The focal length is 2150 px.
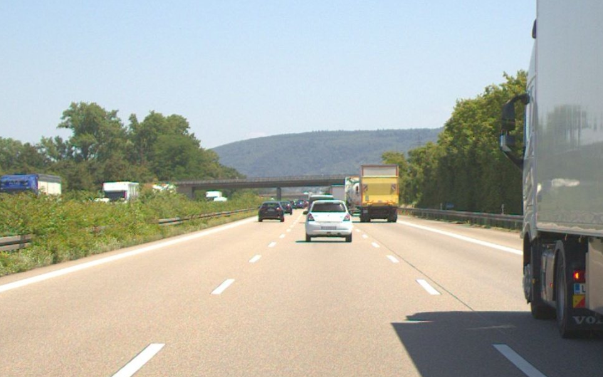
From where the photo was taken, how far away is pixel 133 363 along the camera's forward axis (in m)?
19.6

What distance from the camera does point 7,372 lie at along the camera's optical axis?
1853 cm

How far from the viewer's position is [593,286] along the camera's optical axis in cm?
2222

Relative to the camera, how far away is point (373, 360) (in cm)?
1987

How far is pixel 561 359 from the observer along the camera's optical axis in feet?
66.2

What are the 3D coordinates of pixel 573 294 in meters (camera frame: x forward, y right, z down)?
(24.58, 3.13, 1.20)

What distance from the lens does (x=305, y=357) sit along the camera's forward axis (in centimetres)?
2038

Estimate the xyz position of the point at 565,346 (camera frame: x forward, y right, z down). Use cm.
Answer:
(2188, 270, 160)

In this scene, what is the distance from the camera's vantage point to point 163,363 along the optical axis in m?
19.6

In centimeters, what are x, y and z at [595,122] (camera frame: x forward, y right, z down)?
(2145, 294, -66)

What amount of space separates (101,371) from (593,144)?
19.4ft

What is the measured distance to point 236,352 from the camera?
20.8 meters

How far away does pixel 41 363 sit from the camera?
1961 centimetres

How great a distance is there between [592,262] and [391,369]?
12.2ft
